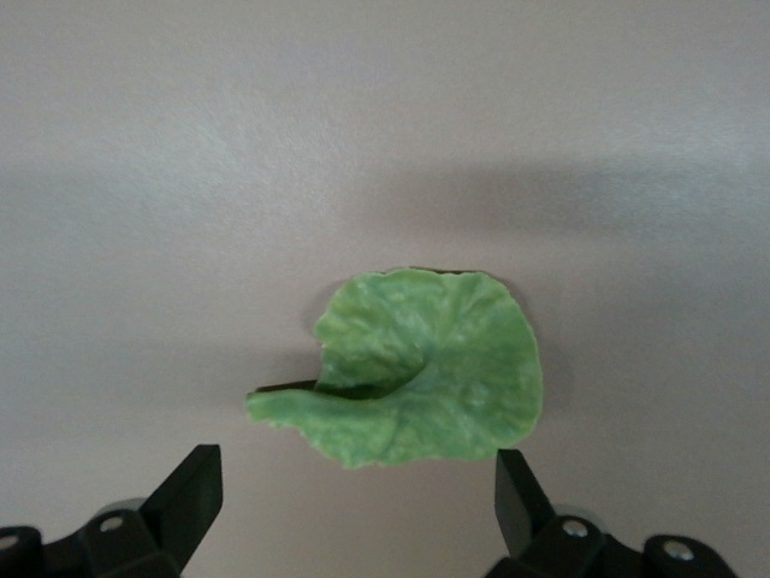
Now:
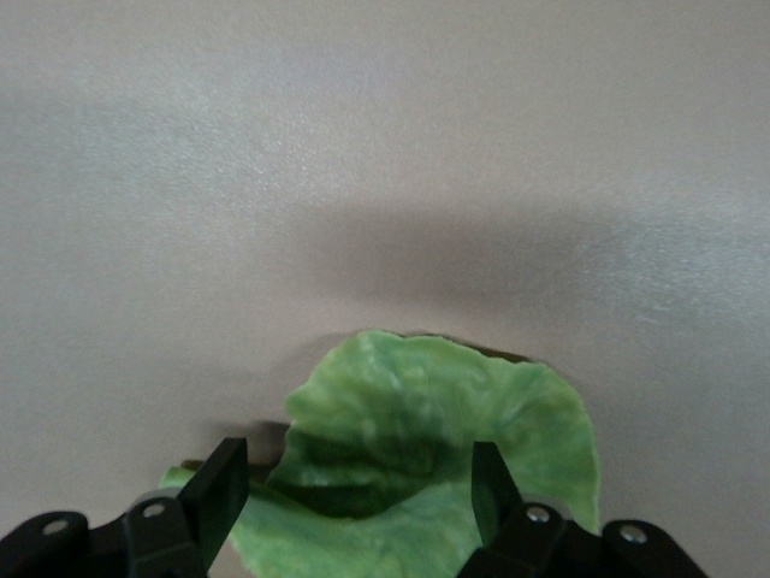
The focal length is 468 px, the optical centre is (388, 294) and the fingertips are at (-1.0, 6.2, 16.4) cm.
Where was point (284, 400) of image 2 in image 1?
[313, 330]
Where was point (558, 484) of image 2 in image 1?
[509, 354]
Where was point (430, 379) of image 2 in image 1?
[407, 298]
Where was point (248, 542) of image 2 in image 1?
[309, 429]
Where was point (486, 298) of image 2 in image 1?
[441, 233]
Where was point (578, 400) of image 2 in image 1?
[506, 291]
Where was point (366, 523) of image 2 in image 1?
[383, 399]
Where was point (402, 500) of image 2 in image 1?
[405, 383]
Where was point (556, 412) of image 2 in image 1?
[494, 302]
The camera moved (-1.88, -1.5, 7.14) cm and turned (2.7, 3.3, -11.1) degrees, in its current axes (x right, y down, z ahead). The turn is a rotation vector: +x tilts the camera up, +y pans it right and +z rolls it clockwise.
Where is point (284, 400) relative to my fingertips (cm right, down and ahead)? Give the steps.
In image 1: (313, 330)
Lens distortion: small
Corrected for the turn = (313, 330) rotated by (-2.7, -3.3, 11.1) degrees = (277, 335)
Shift in y = 335 − 400 = -65 px
Pixels from centre = 335 − 294 = 41 px
Depth = (focal length × move down − pixels from centre × move ahead) / shift = (468 × (-1.5) − 41 × 7.14) / (-65) = (-702 − 292.74) / (-65) = -994.74 / (-65) = 15.3 cm
Right of the camera = (x − centre x) × depth / focal length = (284 − 388) × 15.3 / 468 = -3.4 cm
Down from the camera = (y − centre y) × depth / focal length = (400 − 294) × 15.3 / 468 = 3.5 cm
Offset = (right, down, depth) − fingertips = (-3.4, 3.5, 15.3) − (-1.0, 6.2, 16.4) = (-2.4, -2.7, -1.1) cm
Between the fingers? no
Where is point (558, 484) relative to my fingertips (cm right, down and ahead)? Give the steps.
In image 1: (509, 354)
Lens distortion: small
Corrected for the turn = (509, 354) rotated by (-2.7, -3.3, 11.1) degrees = (466, 395)
Shift in x = 466 − 558 = -92 px
Pixels from centre = 466 − 388 = 78 px
Depth = (focal length × move right − pixels from centre × move ahead) / shift = (468 × (-1.88) − 78 × 7.14) / (-92) = (-879.84 − 556.92) / (-92) = -1436.76 / (-92) = 15.6 cm
Right of the camera = (x − centre x) × depth / focal length = (558 − 388) × 15.6 / 468 = 5.7 cm
Down from the camera = (y − centre y) × depth / focal length = (484 − 294) × 15.6 / 468 = 6.3 cm
Offset = (right, down, depth) − fingertips = (5.7, 6.3, 15.6) − (-1.0, 6.2, 16.4) = (6.7, 0.1, -0.8) cm
Between the fingers? no
